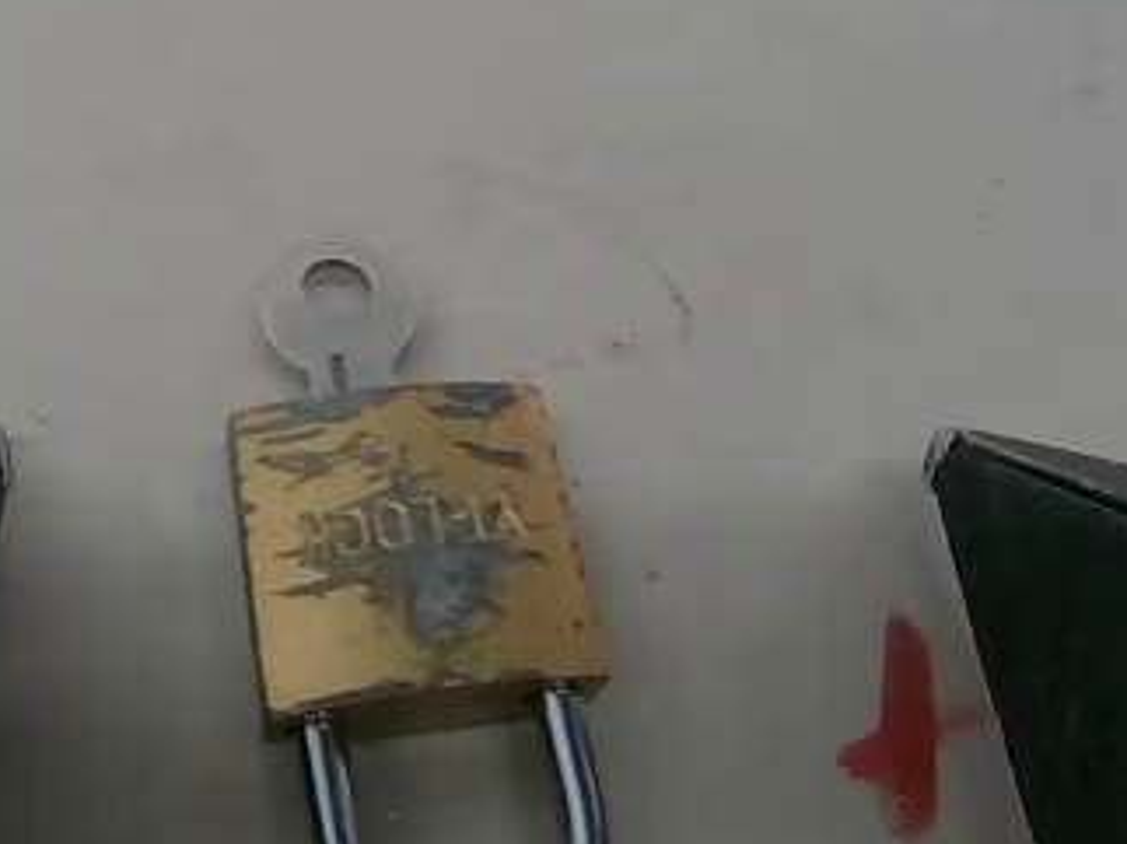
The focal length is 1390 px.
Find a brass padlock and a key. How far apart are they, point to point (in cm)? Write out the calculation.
Brass padlock: pixel (411, 565), depth ≈ 9.4 cm
Key: pixel (330, 316), depth ≈ 11.4 cm
Gap in the image plane ≈ 1.9 cm
Depth gap = 11.4 − 9.4 = 2.0 cm
Distance = √(gap in the image plane² + depth gap²) = √(1.9² + 2.0²) = 2.8 cm
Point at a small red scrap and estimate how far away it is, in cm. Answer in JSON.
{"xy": [908, 737], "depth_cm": 10.1}
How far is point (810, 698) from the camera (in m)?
0.102
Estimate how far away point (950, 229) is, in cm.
12.5
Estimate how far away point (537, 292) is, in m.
0.119
